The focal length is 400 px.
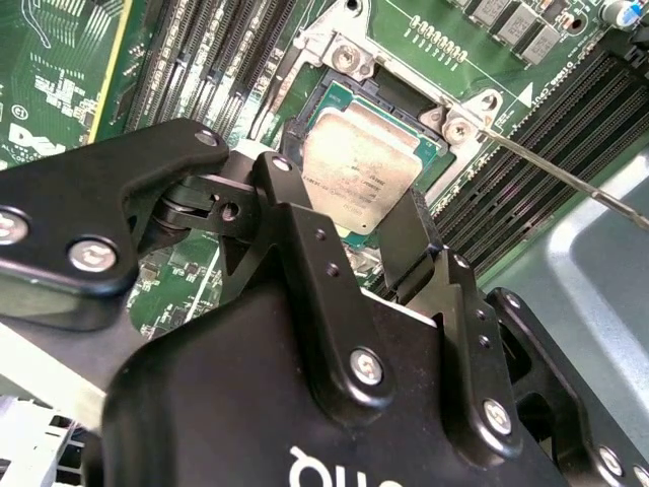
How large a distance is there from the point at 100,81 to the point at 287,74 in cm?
6.3

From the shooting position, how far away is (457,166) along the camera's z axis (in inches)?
6.04

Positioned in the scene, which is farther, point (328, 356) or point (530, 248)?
point (530, 248)

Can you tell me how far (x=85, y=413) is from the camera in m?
0.061

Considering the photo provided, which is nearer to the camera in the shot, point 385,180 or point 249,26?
point 249,26

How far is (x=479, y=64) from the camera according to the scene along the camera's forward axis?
13.1 cm

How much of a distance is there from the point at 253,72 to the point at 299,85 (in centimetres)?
1.6

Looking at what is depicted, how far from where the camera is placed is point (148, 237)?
9.8cm

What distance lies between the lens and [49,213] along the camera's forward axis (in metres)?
0.064

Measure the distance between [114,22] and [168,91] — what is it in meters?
0.025

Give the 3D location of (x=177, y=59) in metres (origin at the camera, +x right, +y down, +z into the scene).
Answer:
(-0.046, -0.058, 0.127)

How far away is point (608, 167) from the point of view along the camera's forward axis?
155 millimetres

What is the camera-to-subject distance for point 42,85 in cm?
13.5

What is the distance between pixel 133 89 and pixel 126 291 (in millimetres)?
90

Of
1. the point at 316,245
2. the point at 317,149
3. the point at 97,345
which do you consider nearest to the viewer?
the point at 97,345

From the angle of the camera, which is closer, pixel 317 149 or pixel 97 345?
pixel 97 345

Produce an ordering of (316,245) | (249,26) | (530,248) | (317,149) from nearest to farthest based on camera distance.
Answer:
(316,245), (249,26), (317,149), (530,248)

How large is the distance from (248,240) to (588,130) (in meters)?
0.129

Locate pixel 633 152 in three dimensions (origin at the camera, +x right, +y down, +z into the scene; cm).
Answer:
(11.9, -3.4, 15.1)

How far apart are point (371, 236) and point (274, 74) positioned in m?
0.077

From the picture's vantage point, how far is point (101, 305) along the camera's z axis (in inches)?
2.41

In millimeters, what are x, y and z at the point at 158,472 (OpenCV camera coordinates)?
(-19, 27, 47)

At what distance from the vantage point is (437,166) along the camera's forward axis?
15.3 centimetres
